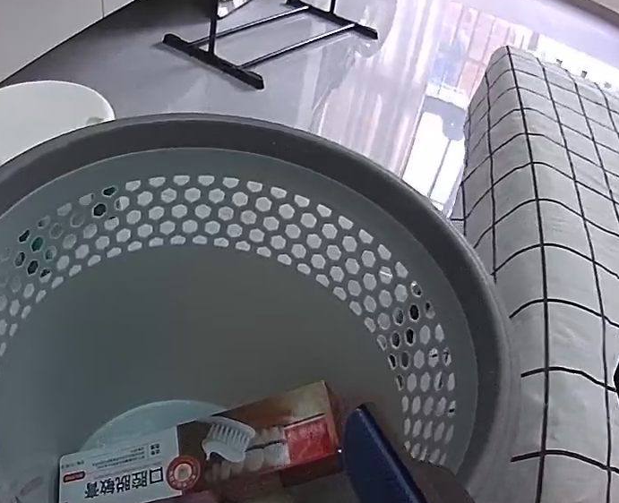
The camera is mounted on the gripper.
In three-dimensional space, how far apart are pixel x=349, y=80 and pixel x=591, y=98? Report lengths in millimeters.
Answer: 961 millimeters
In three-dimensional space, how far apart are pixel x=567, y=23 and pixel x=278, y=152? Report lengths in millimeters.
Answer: 2940 millimeters
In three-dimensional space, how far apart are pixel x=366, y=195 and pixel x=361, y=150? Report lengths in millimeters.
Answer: 904 millimeters
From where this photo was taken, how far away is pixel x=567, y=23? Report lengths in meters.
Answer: 2.576 meters
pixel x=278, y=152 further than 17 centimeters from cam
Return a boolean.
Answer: True
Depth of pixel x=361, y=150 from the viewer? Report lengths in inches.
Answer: 46.6 inches
